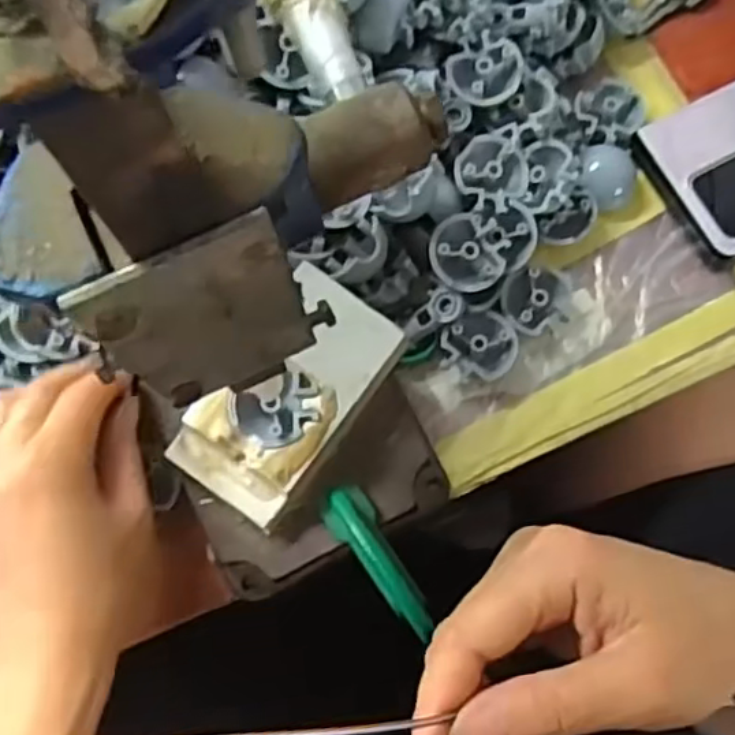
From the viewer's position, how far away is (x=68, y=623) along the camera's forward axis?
1.020 ft

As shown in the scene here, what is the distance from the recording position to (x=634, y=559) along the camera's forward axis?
250mm

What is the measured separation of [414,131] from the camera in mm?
244

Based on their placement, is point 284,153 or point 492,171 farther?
point 492,171

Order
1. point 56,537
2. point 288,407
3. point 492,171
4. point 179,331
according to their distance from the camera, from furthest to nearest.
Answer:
point 492,171 → point 288,407 → point 56,537 → point 179,331

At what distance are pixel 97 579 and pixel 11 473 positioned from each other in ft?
0.170

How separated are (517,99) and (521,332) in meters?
0.121

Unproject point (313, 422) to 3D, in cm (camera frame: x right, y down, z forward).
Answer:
(-2.3, 2.5, 36.2)

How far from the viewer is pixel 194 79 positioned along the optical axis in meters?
0.389

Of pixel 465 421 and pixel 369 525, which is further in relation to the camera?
pixel 465 421

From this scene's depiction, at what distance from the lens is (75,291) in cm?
19.1

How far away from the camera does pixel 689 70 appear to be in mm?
478

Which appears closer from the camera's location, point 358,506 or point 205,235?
point 205,235

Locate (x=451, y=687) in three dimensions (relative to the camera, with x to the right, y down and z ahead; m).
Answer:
(0.025, 0.094, 0.234)

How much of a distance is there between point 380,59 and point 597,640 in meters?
0.302

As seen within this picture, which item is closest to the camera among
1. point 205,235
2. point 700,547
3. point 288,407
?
point 205,235

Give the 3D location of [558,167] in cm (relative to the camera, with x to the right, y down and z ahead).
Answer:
(9.8, -10.2, 41.6)

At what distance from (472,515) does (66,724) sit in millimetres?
650

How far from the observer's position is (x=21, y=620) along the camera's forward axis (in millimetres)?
309

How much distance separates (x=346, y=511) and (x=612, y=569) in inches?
5.76

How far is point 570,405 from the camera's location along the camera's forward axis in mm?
414

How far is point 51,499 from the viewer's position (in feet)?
1.037

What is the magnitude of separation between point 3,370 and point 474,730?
0.281 metres
